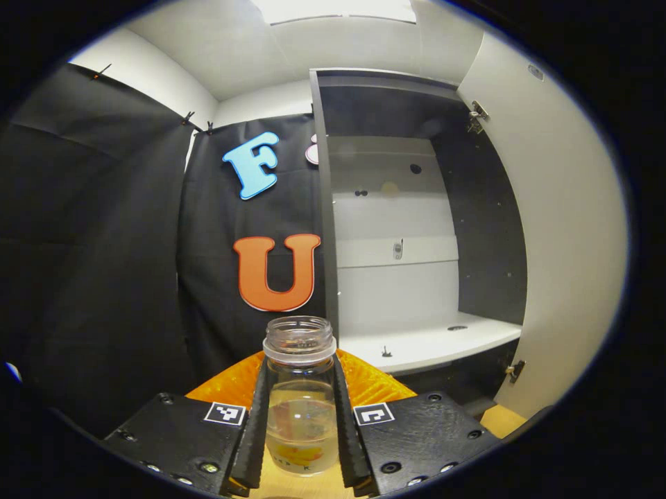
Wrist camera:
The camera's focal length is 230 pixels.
From where the picture was taken, the surface at 173,141 is about 658 millimeters away.
The distance from the camera to the surface at 265,249 comes out to 722 millimeters.
From where the picture was taken, the surface at 382,124 is about 511 millimeters away.
The straight-line distance between the surface at 451,180 and the surface at 159,174 is 996 millimeters.
Of the surface at 440,386 and the surface at 159,174, the one farther from the camera is the surface at 159,174.
distance from the surface at 173,141 to the surface at 265,249 is roughly 697 millimeters
The surface at 451,180 has a depth from the camera of 521 millimeters.
From the look of it, the surface at 324,156 is 283 millimeters from the camera.
